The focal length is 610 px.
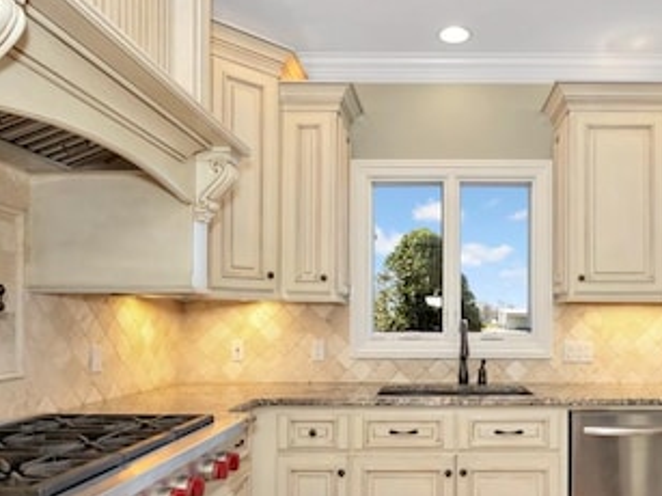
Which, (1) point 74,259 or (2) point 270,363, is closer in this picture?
(1) point 74,259

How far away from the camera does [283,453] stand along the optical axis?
280 cm

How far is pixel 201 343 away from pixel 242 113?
126 centimetres

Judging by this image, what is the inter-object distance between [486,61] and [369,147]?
80cm

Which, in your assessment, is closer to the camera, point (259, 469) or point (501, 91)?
point (259, 469)

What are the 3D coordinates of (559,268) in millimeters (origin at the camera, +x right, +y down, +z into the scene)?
(1239, 107, 3159)

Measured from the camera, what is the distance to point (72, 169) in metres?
2.40

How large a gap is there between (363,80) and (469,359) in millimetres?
1675

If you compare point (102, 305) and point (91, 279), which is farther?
point (102, 305)

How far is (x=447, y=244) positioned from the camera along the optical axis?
343cm

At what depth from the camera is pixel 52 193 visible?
2.43 m

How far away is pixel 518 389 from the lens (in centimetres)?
296

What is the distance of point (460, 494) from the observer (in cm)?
265

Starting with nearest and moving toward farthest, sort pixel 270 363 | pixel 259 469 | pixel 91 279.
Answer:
1. pixel 91 279
2. pixel 259 469
3. pixel 270 363

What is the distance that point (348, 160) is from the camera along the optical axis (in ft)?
11.5

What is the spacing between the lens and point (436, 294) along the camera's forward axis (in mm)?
3440

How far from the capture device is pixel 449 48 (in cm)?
338

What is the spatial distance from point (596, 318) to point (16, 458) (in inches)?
108

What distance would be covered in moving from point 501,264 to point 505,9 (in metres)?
1.31

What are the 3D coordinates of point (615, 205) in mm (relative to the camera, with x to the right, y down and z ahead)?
(1450, -220, 2952)

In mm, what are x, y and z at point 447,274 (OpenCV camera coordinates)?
(669, 154, 3409)

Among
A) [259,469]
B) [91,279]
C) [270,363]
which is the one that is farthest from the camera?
[270,363]

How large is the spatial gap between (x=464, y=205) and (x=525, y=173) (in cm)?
38
